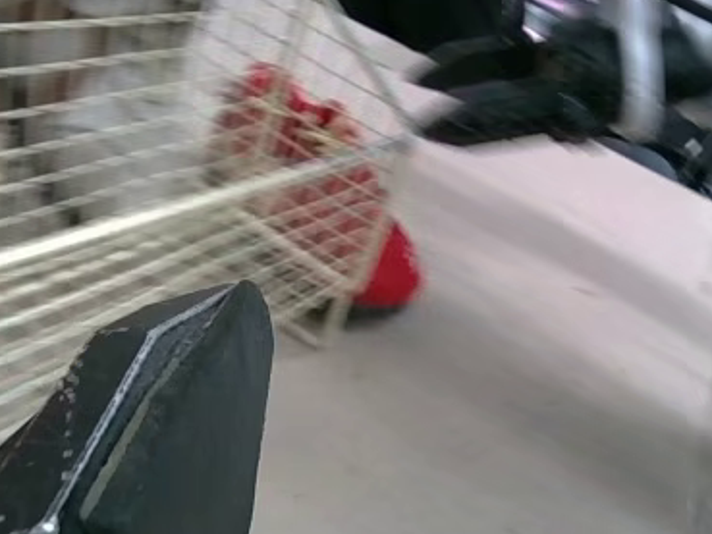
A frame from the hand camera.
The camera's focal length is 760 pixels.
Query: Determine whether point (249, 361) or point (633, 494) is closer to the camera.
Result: point (249, 361)
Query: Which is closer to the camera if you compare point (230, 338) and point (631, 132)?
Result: point (230, 338)
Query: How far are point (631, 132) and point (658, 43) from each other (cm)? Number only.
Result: 4.1
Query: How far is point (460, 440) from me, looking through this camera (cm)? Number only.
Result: 31.9
